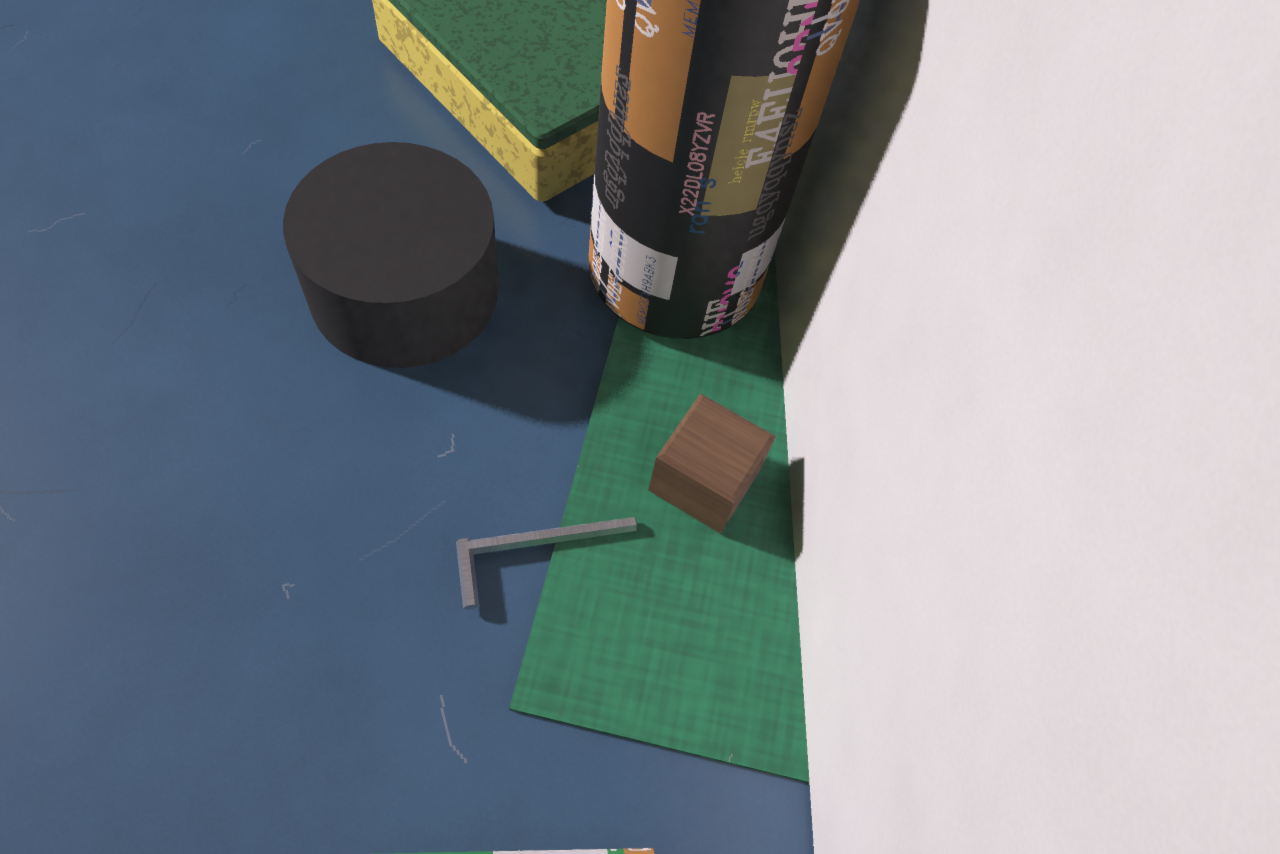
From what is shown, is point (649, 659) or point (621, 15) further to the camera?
point (649, 659)

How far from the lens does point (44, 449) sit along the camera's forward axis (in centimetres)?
24.7

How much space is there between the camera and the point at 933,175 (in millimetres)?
166

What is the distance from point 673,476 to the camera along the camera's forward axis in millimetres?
239

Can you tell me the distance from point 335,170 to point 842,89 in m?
0.136

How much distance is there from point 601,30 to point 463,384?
121 millimetres

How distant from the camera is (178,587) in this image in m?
0.233

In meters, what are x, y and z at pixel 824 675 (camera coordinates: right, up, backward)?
(0.042, -0.057, -0.216)

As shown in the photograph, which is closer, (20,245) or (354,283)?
(354,283)

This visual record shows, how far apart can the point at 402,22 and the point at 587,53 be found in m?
0.062

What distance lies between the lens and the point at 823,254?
23.8 centimetres

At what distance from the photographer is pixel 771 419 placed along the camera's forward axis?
0.269 meters

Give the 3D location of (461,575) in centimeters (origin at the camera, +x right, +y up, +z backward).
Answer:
(-4.5, -3.7, -23.6)

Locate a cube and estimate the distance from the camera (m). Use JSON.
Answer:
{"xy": [710, 462], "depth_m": 0.235}

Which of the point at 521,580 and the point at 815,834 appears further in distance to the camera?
the point at 521,580

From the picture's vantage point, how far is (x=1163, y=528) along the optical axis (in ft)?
0.319

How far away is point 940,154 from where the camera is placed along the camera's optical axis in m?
0.164
